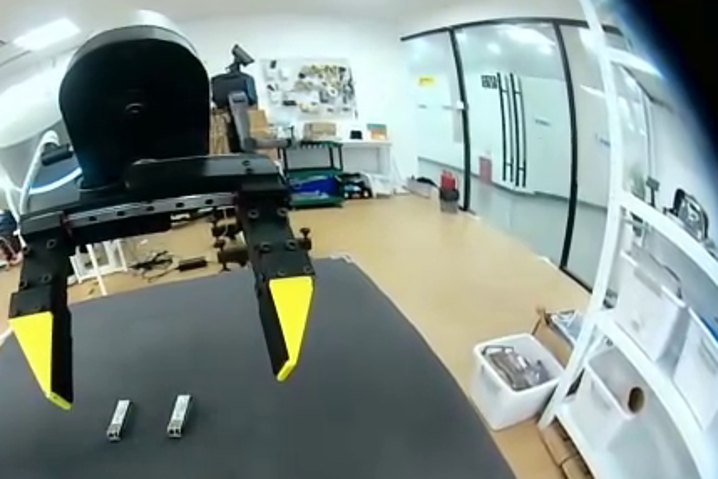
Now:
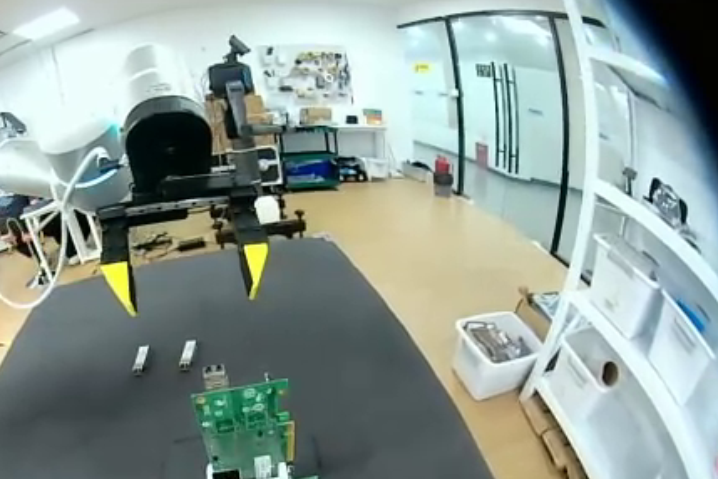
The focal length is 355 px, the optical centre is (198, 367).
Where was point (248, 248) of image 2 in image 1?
[277, 284]
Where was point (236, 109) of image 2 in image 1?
[240, 121]
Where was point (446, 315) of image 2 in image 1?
[461, 339]
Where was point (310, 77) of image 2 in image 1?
[314, 91]
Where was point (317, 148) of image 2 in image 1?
[321, 164]
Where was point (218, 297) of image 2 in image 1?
[219, 334]
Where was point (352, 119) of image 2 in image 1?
[356, 134]
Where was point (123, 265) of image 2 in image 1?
[43, 317]
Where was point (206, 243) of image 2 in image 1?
[208, 263]
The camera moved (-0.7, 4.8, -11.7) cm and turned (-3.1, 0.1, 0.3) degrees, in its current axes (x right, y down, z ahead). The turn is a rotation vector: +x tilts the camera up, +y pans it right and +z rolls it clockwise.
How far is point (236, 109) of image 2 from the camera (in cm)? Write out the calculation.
Same point in image 1: (240, 121)
Lens distortion: too large to triangulate
Depth by eye ≈ 168.4 cm
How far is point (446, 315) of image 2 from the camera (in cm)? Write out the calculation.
Same point in image 1: (461, 339)
Lens distortion: too large to triangulate
Depth by eye ≈ 148.3 cm
